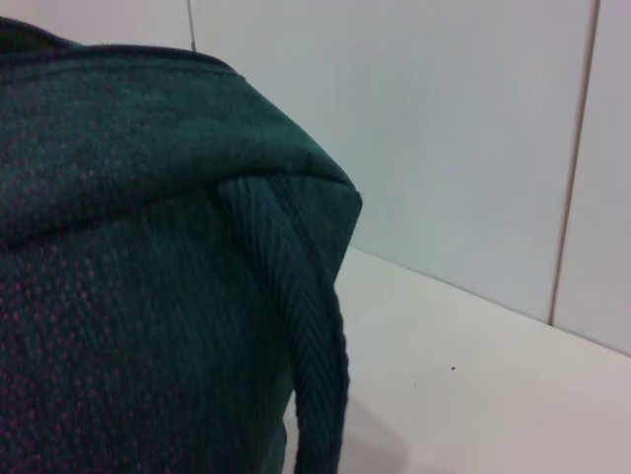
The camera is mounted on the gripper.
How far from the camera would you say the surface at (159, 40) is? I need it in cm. 55.3 cm.
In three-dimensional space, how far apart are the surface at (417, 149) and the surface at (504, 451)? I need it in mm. Close to 186 mm.
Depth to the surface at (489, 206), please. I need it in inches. It's roughly 14.3 in from the lens.
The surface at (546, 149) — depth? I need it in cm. Roughly 32.6 cm.
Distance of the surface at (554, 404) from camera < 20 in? yes
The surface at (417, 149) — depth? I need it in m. Depth: 0.382 m.
